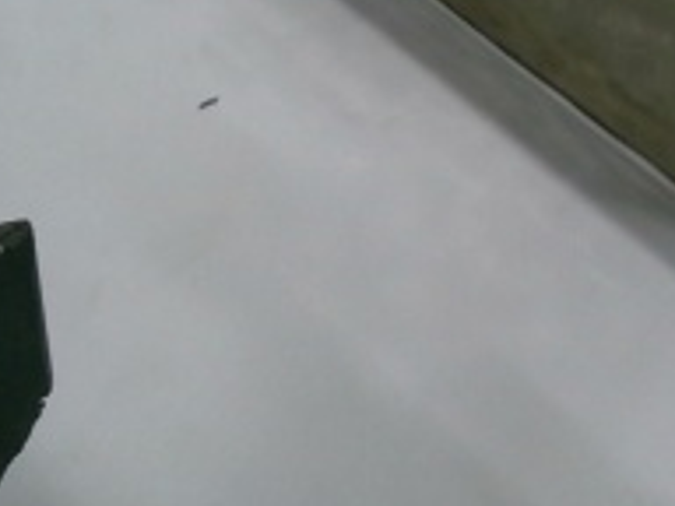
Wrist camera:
pixel (325,223) camera range: 8 inches
range to pixel (525,240): 8 inches
pixel (662,321) distance from pixel (68,451): 6 inches
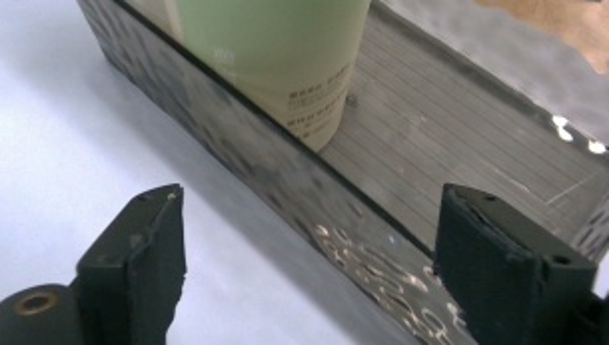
pixel (56,236) camera range: 8 inches
range to pixel (78,174): 8 inches
pixel (94,204) distance from pixel (56,236): 1 inch
